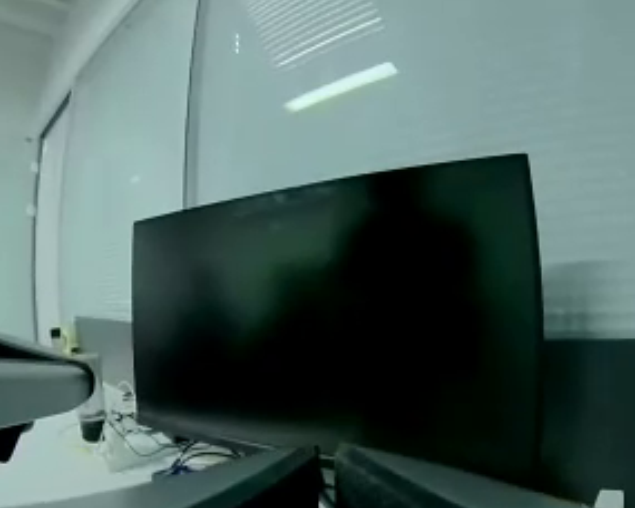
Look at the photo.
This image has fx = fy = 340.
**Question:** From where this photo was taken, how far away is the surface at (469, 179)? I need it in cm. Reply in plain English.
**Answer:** Approximately 36.2 centimeters.

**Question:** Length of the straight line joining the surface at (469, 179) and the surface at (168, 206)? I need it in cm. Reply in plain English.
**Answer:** That's roughly 88.2 centimeters.

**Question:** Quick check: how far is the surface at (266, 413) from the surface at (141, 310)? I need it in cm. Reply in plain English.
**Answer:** About 29.6 centimeters, straight-line.

